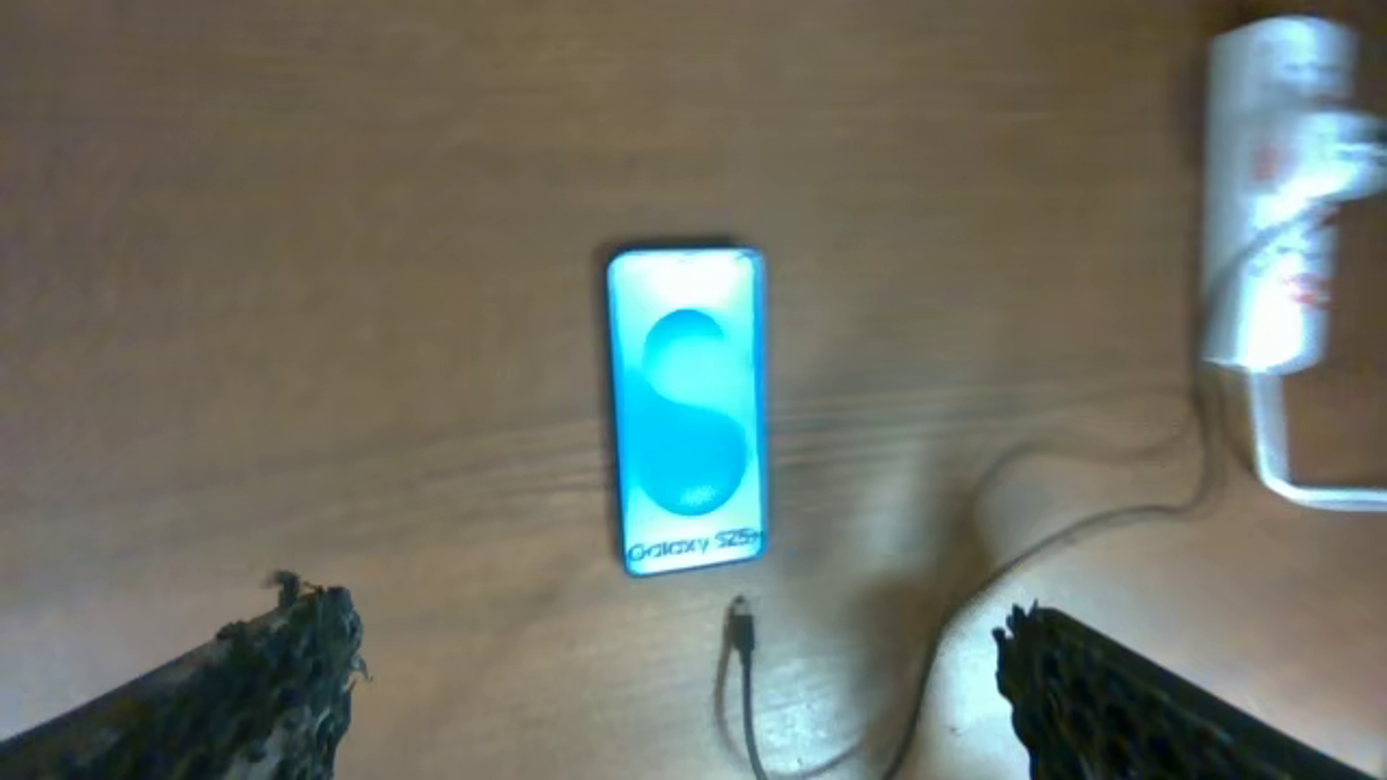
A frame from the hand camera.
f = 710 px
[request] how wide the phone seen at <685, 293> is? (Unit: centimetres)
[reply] Around 8 centimetres across.
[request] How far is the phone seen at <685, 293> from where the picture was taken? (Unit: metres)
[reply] Estimated at 0.34 metres.
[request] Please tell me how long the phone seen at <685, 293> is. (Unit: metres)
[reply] Best guess, 0.16 metres.
